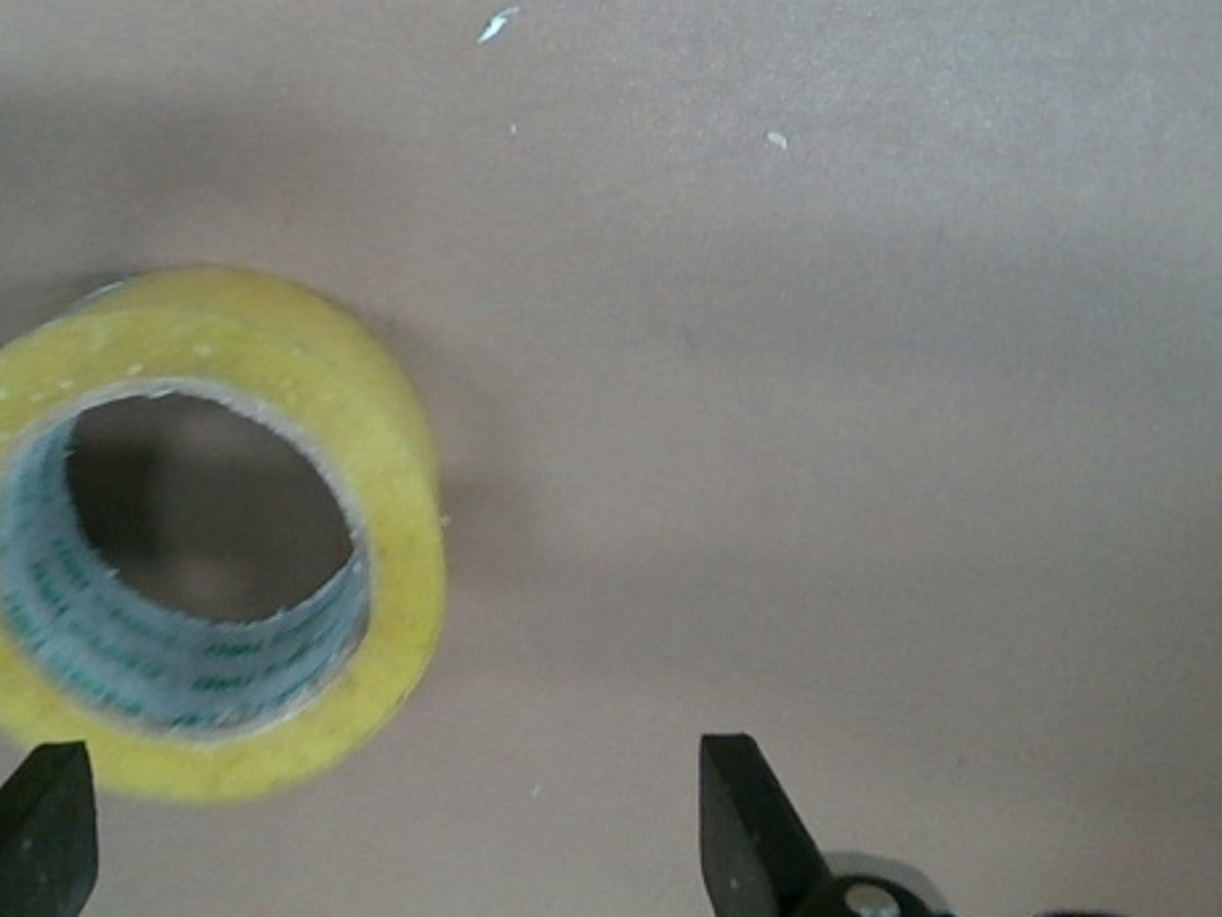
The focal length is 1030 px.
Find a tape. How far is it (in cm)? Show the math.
Location: (189, 708)
Endpoints: (57, 319), (317, 771)
Size in the image = sqrt((317 - 57)^2 + (771 - 319)^2) = 521 px
Physical size: about 11.0 cm
Distance = focal length * physical size / size in the image = 1030 * 11.0 / 521 = 21.7 cm
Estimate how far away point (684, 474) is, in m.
0.259
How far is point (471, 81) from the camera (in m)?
0.232
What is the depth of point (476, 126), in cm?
23.5
